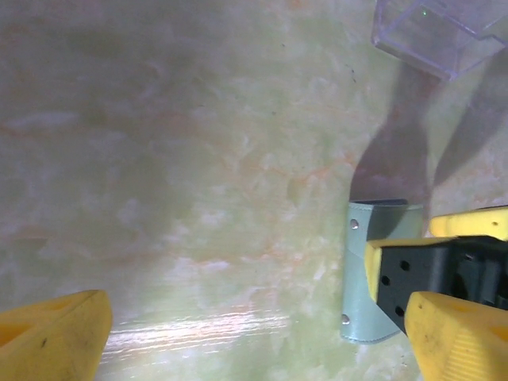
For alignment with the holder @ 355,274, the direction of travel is right.
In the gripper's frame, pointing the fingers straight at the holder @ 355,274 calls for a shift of 0.07 m right and 0.10 m down.
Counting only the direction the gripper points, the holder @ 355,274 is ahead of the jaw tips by 0.11 m.
